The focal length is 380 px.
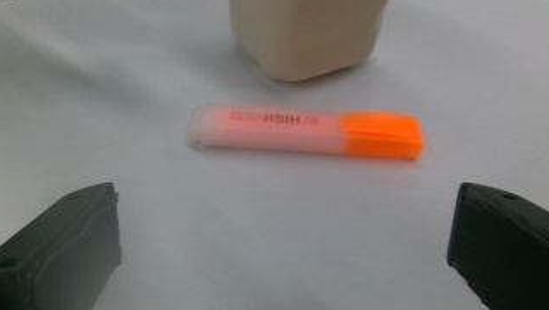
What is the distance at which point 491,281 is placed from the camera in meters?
0.083

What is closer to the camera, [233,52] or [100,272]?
[100,272]

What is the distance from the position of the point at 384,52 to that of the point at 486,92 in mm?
69

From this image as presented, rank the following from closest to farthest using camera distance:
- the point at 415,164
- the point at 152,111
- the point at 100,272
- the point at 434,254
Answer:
the point at 100,272
the point at 434,254
the point at 415,164
the point at 152,111

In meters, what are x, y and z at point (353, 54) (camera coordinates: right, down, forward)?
(0.049, -0.062, 0.239)

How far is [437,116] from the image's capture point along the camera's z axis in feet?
0.738

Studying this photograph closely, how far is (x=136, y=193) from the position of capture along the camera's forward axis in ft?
0.583

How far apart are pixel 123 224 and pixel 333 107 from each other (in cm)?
13.5

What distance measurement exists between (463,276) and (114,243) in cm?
8.5

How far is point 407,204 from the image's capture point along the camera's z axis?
0.180 m

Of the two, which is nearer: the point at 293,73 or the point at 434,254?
the point at 434,254

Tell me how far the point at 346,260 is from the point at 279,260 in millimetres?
28

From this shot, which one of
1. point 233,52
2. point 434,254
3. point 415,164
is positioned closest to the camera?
point 434,254

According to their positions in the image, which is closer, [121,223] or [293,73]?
[121,223]

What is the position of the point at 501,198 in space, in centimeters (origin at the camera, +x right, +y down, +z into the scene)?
(5.0, 1.0, 8.6)

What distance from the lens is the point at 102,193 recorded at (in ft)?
0.278

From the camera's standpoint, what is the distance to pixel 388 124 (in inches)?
7.80

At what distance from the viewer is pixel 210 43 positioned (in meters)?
0.273

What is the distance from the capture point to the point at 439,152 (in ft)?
0.671

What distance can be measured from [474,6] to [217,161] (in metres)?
0.264

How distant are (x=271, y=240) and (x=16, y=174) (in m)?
0.135

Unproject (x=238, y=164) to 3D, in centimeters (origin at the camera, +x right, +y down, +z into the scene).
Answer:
(-1.9, 0.5, 19.3)

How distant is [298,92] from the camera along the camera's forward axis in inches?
9.30
